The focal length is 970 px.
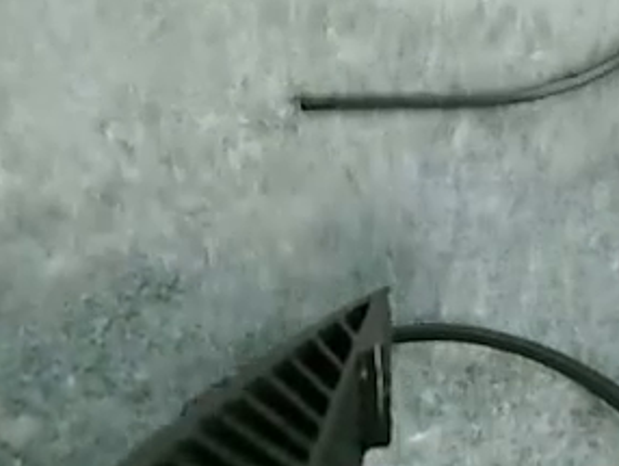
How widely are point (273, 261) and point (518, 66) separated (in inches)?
2.55

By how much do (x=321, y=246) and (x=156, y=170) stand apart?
1.52 inches

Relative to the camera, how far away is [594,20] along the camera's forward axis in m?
0.200

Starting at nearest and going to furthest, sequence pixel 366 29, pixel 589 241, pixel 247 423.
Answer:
pixel 247 423 → pixel 589 241 → pixel 366 29

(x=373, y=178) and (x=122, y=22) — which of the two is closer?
(x=373, y=178)

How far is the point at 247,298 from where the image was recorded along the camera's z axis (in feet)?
0.636

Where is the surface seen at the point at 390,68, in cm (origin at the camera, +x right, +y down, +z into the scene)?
(1.7, -3.5, 20.5)

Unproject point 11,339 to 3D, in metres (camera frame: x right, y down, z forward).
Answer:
(-0.057, 0.020, 0.200)

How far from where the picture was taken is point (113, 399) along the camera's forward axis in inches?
7.57

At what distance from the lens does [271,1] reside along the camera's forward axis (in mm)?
215

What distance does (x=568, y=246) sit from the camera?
0.185 metres

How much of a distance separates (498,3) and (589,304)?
0.069m

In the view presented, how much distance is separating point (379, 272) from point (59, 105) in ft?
0.259

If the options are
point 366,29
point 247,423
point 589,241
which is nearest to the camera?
point 247,423

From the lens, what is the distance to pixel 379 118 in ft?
0.660

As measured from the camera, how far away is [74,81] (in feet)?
0.711

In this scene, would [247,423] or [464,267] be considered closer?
[247,423]

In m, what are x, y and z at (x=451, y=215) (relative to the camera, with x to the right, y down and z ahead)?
(0.028, -0.003, 0.192)

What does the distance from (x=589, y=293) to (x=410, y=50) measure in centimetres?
6.4

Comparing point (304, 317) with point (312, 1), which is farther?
point (312, 1)

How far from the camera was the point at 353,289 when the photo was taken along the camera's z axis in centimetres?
19.0

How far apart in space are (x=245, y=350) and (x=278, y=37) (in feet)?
0.222

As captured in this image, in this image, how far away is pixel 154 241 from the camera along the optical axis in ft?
0.660
